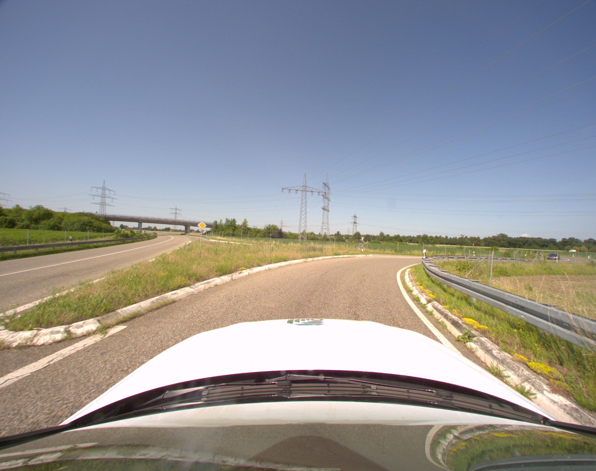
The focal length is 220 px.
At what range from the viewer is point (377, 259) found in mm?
19466

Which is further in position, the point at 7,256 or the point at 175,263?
the point at 7,256

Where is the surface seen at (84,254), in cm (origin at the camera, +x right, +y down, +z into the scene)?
(-1794, 160, 1834)

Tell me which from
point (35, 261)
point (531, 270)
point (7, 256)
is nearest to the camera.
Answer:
point (35, 261)

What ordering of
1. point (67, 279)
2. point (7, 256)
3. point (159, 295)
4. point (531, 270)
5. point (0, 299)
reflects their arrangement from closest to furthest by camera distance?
point (159, 295)
point (0, 299)
point (67, 279)
point (7, 256)
point (531, 270)

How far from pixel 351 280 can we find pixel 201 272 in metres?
5.12

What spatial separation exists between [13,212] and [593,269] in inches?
5872

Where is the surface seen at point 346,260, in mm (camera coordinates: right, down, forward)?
(3244, 1896, 16380)

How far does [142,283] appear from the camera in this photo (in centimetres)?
552

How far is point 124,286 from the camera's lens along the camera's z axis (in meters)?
5.21

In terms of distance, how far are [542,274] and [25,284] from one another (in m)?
36.5

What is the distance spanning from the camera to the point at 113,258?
14242mm

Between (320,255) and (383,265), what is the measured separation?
460cm

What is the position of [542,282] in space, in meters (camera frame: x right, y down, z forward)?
(18.83, 3.78, 17.51)

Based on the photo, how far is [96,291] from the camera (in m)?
4.78

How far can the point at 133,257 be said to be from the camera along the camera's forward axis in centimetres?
1531

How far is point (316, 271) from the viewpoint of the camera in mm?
9720

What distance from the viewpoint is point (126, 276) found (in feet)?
19.8

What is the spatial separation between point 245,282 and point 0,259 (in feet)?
57.8

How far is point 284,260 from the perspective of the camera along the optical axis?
39.8 ft

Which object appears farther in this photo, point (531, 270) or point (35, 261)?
point (531, 270)

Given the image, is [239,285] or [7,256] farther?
[7,256]

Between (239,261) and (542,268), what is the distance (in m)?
30.8
